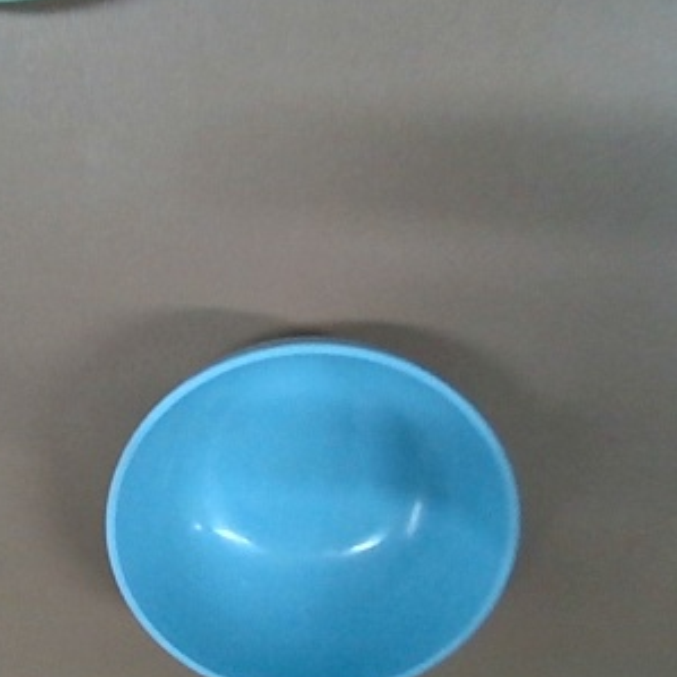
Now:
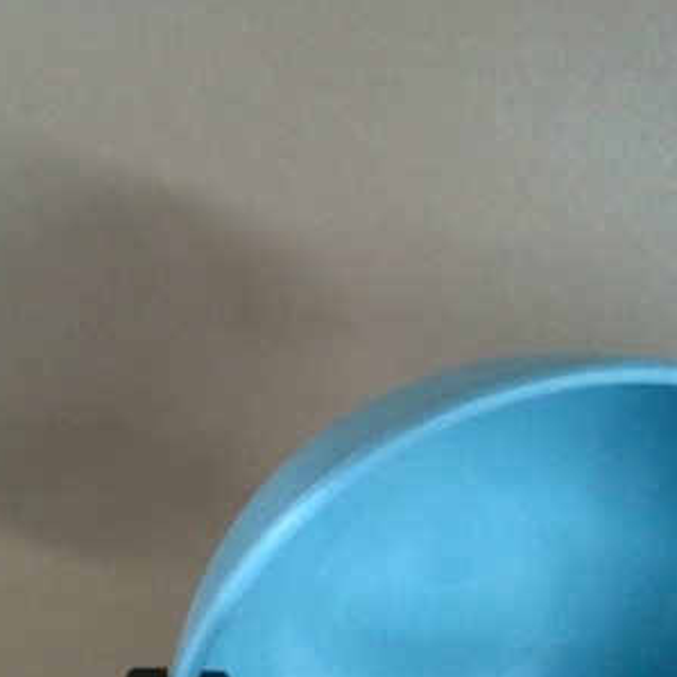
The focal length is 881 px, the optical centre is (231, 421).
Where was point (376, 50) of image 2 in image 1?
out of view
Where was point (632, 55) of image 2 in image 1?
out of view
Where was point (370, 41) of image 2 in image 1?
out of view
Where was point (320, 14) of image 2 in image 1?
out of view
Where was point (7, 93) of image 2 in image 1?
out of view
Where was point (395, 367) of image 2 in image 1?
out of view
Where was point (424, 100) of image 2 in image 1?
out of view
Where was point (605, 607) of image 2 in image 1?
out of view
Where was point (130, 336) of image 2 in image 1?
out of view
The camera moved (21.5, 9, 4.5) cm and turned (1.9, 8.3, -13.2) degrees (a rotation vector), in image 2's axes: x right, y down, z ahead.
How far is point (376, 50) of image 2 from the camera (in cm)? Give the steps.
Same point in image 1: out of view, so can't triangulate
Depth: about 27.5 cm
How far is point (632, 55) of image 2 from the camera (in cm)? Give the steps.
Same point in image 1: out of view, so can't triangulate
Depth: about 27.6 cm
